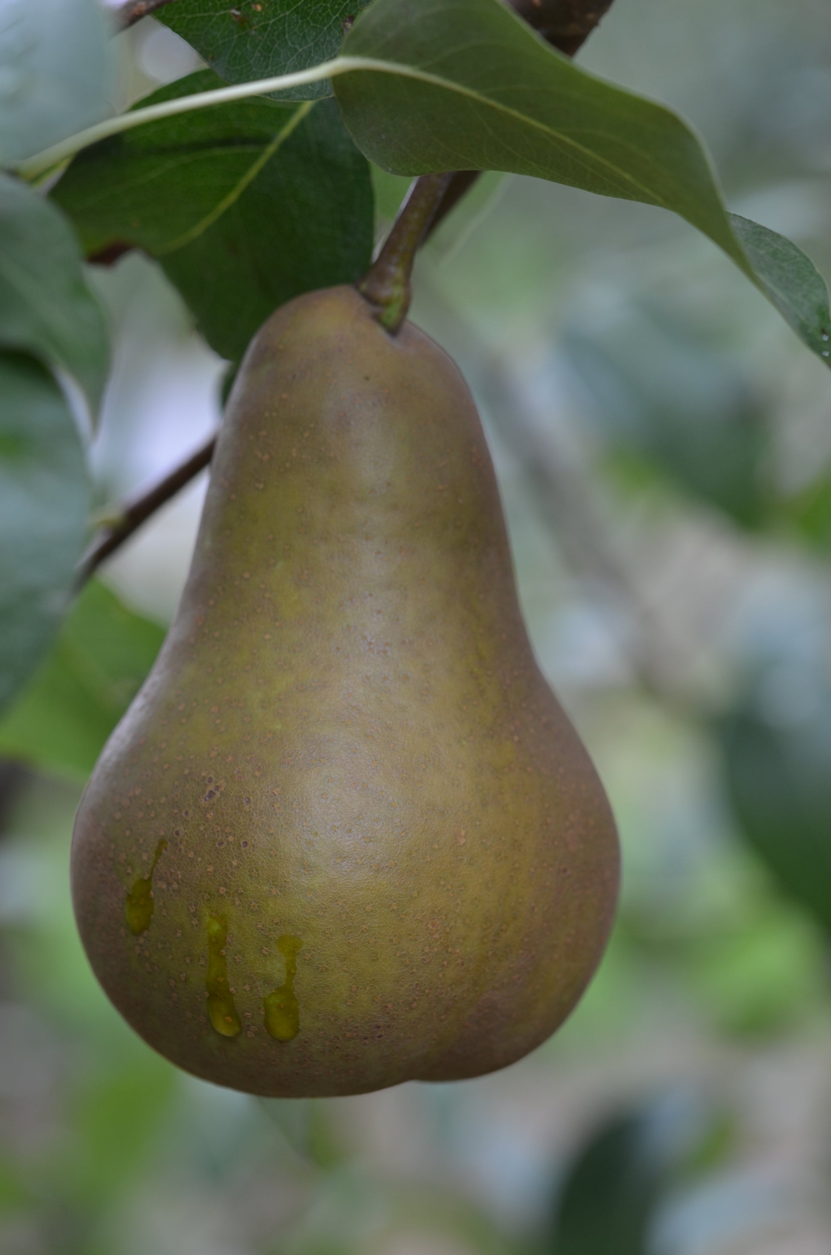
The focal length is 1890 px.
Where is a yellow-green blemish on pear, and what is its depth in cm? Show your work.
Position in the image: (220, 980)
Endpoints: (214, 915), (225, 1036)
Size in the image = √((225 - 214)² + (1036 - 915)²) = 121 px
Actual size ≈ 1.5 cm
Distance from the camera = focal length · actual size / size in the image = 1890 · 1.5 / 121 = 23.4 cm
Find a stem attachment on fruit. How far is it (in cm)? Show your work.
Position in the image: (403, 251)
Endpoints: (378, 320), (432, 174)
Size in the image = √((432 - 378)² + (320 - 174)²) = 156 px
Actual size ≈ 2.1 cm
Distance from the camera = focal length · actual size / size in the image = 1890 · 2.1 / 156 = 25.4 cm
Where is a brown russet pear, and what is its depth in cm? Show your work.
Position in the image: (348, 752)
Endpoints: (342, 1091), (348, 288)
Size in the image = √((348 - 342)² + (1091 - 288)²) = 803 px
Actual size ≈ 10.1 cm
Distance from the camera = focal length · actual size / size in the image = 1890 · 10.1 / 803 = 23.8 cm
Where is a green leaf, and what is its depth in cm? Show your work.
Position in the image: (231, 203)
Endpoints: (58, 183), (372, 221)
Size in the image = √((372 - 58)² + (221 - 183)²) = 316 px
Actual size ≈ 4.6 cm
Distance from the camera = focal length · actual size / size in the image = 1890 · 4.6 / 316 = 27.5 cm
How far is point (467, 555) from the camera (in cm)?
25.6
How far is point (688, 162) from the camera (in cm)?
20.6
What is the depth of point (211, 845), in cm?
23.0
